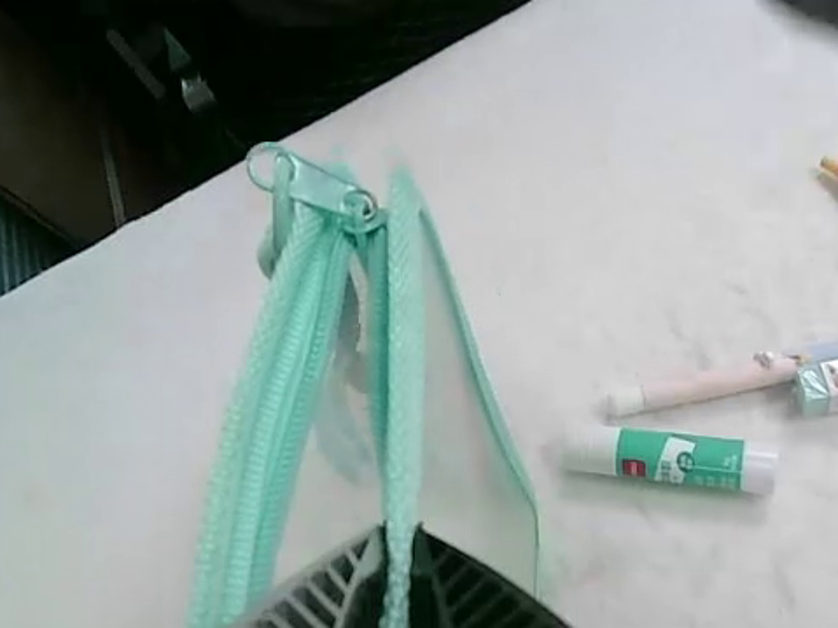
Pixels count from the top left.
Compute the real length of the green-and-white glue stick. (Unit: inches) Tell me briefly.
The length of the green-and-white glue stick is about 3.0 in.
I need the width of the green-and-white glue stick. (Unit: inches) Tell me briefly.
The width of the green-and-white glue stick is 0.8 in.
